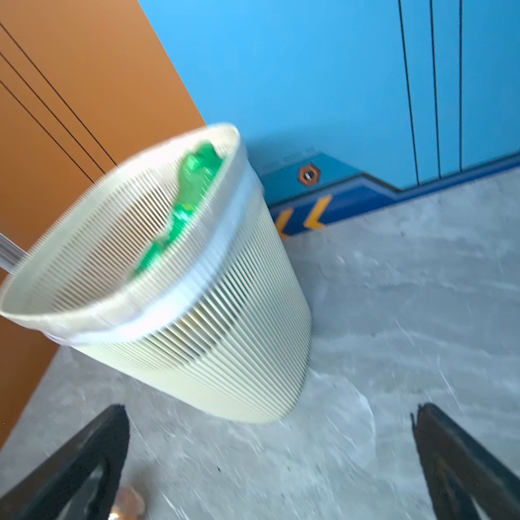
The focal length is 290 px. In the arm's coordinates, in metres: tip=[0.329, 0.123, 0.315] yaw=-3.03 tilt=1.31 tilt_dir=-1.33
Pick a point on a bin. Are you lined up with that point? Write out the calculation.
Bin: at (225, 351)
Going straight down, the gripper lands: below the picture
Gap right in the picture ≈ -0.100 m
Gap up in the picture ≈ 0.107 m
Picture right, in the arm's axes = (cos(yaw), sin(yaw)) = (cos(-3.03), sin(-3.03)) = (-0.994, -0.111)
Picture up, in the arm's axes = (-sin(yaw), cos(yaw)) = (0.111, -0.994)
Move = gap right × picture right + gap up × picture up = -0.100 × (-0.994, -0.111) + 0.107 × (0.111, -0.994) = (0.111, -0.095) m
Target = tip + move = (0.329, 0.123) + (0.111, -0.095) = (0.440, 0.028) m
Distance to move = √(0.111² + (-0.095)²) = 0.146 m
Lined up (within 0.02 m)? 0.146 ≥ 0.02, so no
